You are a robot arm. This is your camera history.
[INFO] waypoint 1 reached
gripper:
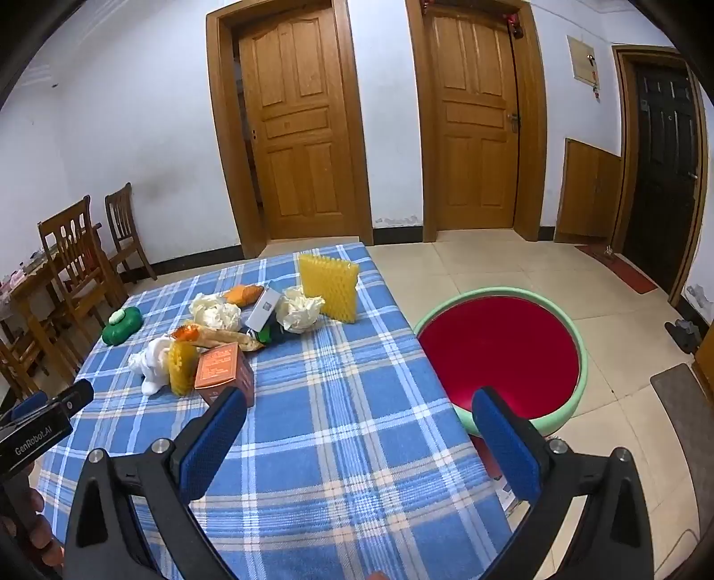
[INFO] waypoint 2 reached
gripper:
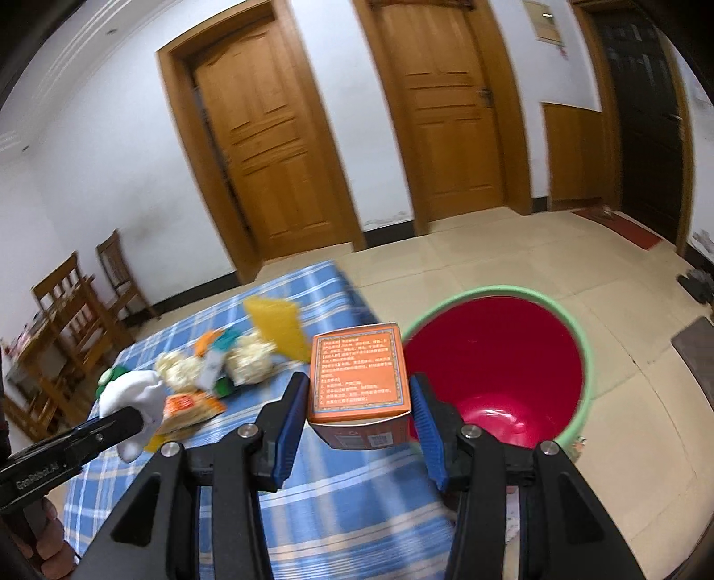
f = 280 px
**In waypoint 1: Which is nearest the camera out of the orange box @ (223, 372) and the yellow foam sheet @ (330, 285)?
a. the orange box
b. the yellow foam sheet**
a

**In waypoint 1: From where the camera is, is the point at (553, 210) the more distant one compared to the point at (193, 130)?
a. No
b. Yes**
b

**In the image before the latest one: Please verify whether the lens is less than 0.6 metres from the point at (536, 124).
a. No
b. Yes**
a

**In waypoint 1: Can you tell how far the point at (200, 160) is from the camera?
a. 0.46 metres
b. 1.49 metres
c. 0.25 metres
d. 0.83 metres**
b

